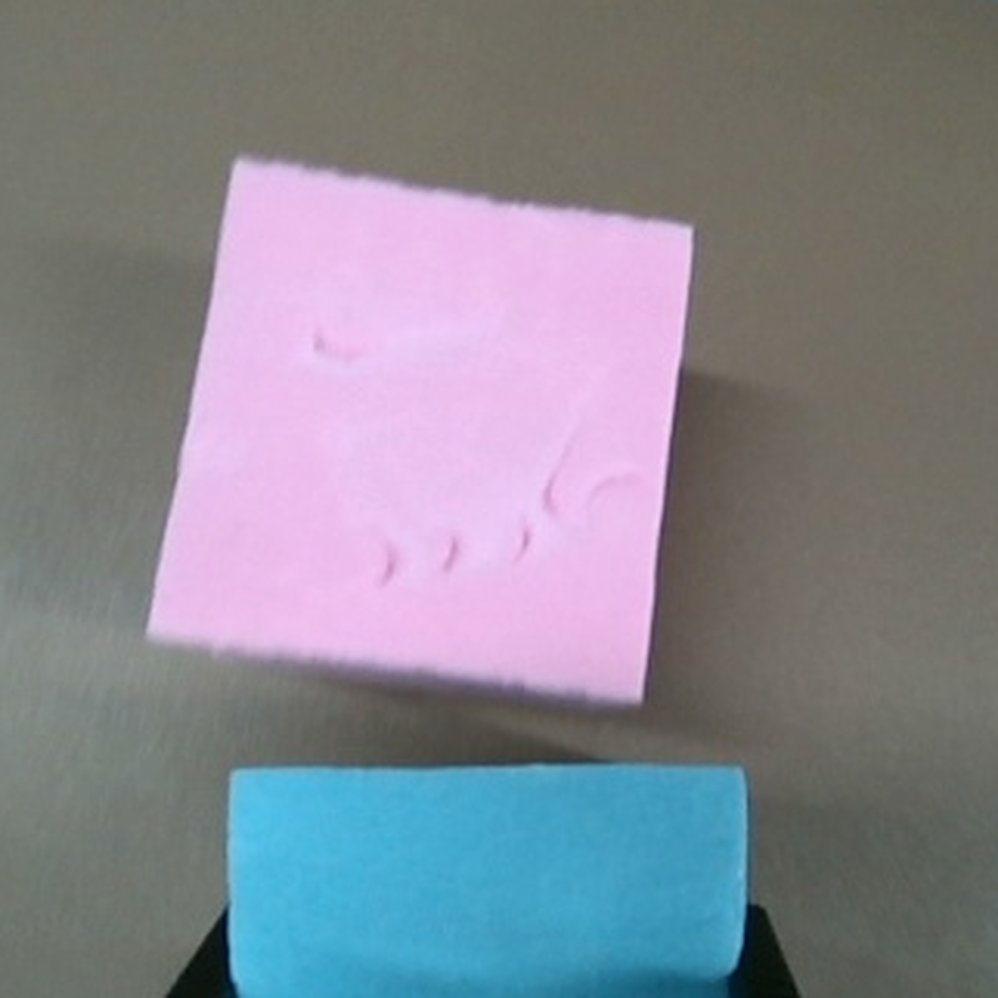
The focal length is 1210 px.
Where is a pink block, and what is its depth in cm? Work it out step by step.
Location: (429, 438)
Edge pixels: (394, 671), (467, 196)
Size in pixels = √((467 - 394)² + (671 - 196)²) = 481 px
True size ≈ 6.3 cm
Depth = focal length × true size / size in pixels = 1210 × 6.3 / 481 = 15.8 cm
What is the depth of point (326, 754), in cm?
20.1
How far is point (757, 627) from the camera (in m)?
0.21
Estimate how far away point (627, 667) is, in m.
0.15
